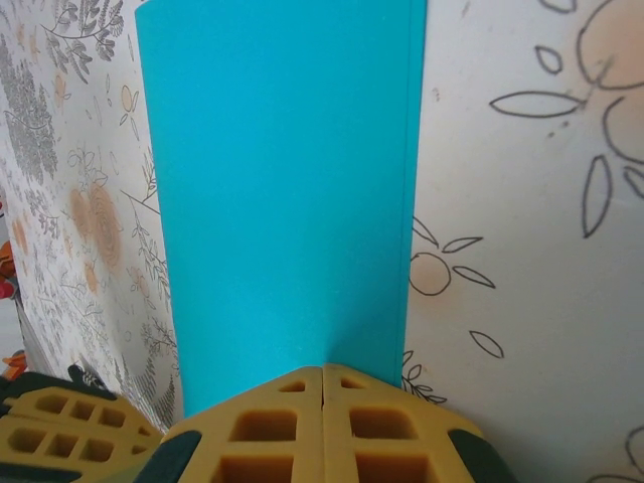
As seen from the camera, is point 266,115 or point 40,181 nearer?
point 266,115

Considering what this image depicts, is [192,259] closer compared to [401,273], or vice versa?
[401,273]

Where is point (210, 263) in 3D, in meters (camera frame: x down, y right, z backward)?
(0.007, -0.033, -0.117)

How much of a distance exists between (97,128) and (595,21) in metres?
0.173

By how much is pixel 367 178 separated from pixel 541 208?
0.092ft

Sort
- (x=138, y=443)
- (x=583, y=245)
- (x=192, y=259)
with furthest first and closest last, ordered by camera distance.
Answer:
(x=138, y=443), (x=192, y=259), (x=583, y=245)

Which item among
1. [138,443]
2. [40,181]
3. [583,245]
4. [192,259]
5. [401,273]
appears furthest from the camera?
[40,181]

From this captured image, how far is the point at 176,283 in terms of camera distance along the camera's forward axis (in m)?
0.136

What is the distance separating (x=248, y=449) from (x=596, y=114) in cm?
6.5

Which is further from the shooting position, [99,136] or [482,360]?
[99,136]

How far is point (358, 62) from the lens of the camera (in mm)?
65

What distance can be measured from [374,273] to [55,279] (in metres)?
0.319

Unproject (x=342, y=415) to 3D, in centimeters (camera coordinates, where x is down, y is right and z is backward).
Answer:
(3.0, 0.3, -6.8)

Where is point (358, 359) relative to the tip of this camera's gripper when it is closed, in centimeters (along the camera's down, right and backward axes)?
(-0.9, 0.7, 1.1)

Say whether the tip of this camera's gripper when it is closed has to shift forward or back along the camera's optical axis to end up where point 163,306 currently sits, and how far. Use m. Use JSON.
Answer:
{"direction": "forward", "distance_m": 0.061}

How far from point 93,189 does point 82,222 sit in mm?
38

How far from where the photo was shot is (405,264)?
0.069 metres

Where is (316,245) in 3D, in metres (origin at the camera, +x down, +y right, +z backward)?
(0.001, -0.001, -0.082)

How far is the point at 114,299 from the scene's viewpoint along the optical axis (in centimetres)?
20.2

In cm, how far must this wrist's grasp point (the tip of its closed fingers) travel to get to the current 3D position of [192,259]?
5.9

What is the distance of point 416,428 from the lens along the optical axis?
0.215 feet

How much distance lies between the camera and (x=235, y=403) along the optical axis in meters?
0.073

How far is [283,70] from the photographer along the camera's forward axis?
0.254 feet

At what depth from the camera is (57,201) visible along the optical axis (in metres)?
0.241

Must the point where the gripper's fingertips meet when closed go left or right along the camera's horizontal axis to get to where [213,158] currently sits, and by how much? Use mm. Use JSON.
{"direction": "left", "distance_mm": 29}

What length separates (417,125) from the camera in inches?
2.40
